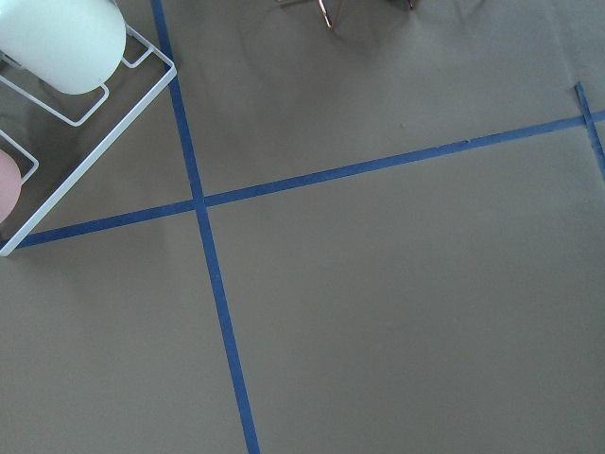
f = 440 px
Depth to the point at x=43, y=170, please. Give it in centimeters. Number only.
38.8

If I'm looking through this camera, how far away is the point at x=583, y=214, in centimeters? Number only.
43.3

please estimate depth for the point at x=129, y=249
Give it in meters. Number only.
0.388

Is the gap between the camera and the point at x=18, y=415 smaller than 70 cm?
Yep.

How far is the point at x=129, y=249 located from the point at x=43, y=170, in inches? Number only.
4.1

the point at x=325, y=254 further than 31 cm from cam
Yep.

